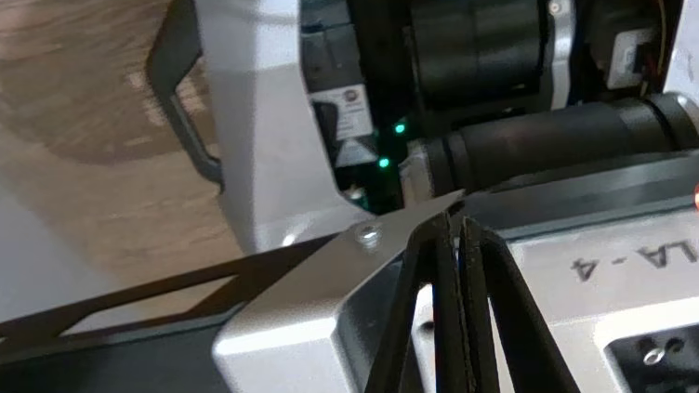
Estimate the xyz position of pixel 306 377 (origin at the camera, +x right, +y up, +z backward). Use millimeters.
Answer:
(-20, -83, -273)

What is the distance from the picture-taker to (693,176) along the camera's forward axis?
279mm

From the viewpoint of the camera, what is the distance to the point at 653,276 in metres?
0.241

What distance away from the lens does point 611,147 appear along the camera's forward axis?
1.121 feet

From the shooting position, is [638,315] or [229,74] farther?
[229,74]

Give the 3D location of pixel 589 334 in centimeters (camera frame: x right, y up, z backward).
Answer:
(9.5, -5.4, -22.7)

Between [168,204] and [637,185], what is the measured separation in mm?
854

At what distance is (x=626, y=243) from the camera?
25.7 cm

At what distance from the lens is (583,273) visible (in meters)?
0.248

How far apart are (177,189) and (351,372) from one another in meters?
0.784

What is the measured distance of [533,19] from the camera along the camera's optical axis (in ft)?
1.966

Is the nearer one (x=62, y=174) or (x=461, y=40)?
(x=461, y=40)

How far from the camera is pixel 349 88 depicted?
0.629 m

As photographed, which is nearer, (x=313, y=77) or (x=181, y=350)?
(x=181, y=350)

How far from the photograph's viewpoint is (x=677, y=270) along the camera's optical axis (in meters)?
0.240

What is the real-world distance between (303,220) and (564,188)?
41.6 centimetres

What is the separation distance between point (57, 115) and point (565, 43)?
676 mm

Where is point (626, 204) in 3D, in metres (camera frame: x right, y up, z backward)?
(0.128, -0.004, -0.270)

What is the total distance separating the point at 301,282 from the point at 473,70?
16.01 inches

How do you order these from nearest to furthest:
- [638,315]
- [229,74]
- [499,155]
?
1. [638,315]
2. [499,155]
3. [229,74]

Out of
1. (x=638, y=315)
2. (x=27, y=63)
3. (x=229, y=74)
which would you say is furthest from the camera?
(x=27, y=63)

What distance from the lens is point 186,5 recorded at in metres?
0.533

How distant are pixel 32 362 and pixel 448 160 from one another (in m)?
0.242
